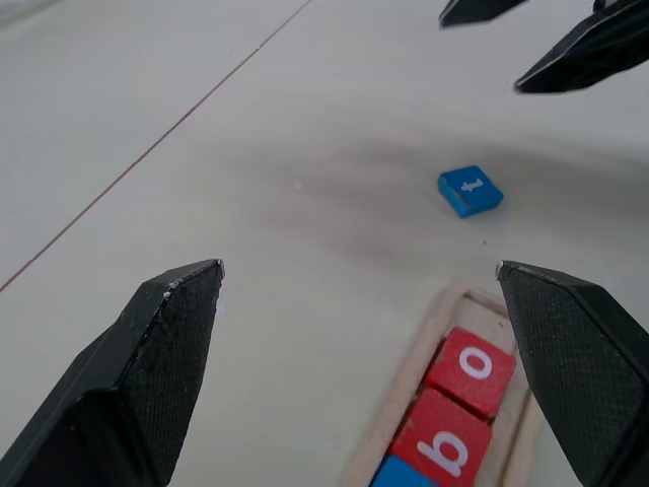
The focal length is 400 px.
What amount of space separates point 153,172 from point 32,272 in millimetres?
82

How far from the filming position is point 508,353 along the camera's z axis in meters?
0.178

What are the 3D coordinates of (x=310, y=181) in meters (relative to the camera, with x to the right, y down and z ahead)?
(-0.008, -0.038, 0.239)

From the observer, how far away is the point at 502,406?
0.558 ft

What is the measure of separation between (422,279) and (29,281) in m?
0.192

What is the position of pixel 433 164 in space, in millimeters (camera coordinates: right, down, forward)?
(70, -51, 256)

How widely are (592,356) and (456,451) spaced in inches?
4.14

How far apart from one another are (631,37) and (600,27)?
0.44 inches

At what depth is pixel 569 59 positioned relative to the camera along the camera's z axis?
151 millimetres

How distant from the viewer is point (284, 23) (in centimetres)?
35.1

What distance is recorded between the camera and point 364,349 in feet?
0.602

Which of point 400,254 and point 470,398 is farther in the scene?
point 400,254

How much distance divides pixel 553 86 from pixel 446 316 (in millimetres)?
110

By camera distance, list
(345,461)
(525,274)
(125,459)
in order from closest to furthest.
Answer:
(125,459)
(525,274)
(345,461)

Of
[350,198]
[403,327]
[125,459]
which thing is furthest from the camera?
[350,198]

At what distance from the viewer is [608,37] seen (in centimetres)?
14.3

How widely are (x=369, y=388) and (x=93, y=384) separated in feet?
0.439

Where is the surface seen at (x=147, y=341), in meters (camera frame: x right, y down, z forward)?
(-0.028, 0.015, 0.063)

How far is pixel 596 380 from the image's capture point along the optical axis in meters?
0.066

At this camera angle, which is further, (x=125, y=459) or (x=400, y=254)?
(x=400, y=254)

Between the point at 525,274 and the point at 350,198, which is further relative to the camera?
the point at 350,198

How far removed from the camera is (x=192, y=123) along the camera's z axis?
0.862 ft

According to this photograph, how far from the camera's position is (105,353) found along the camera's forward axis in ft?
0.200
